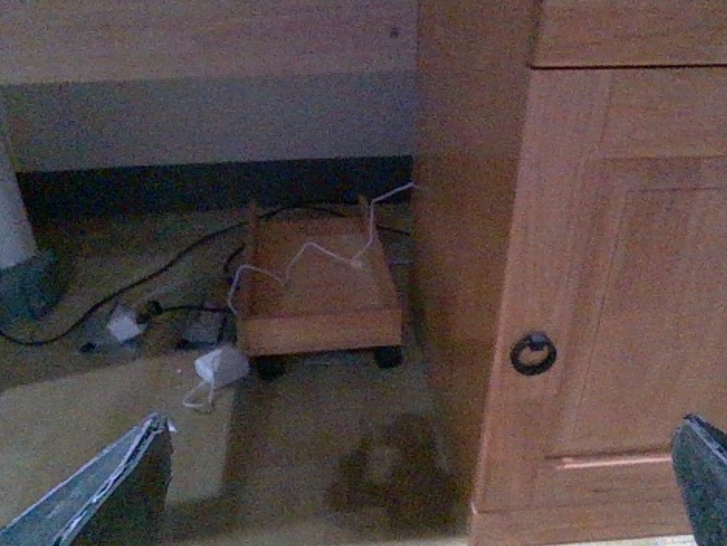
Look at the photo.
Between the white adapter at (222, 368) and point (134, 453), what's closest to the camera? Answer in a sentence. Comparing how far the white adapter at (222, 368) and point (134, 453) are from the camera, the nearer is point (134, 453).
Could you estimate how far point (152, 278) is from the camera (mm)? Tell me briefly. Looking through the camera, point (152, 278) is about 1381 millimeters away.
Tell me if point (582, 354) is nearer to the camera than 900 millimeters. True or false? True.
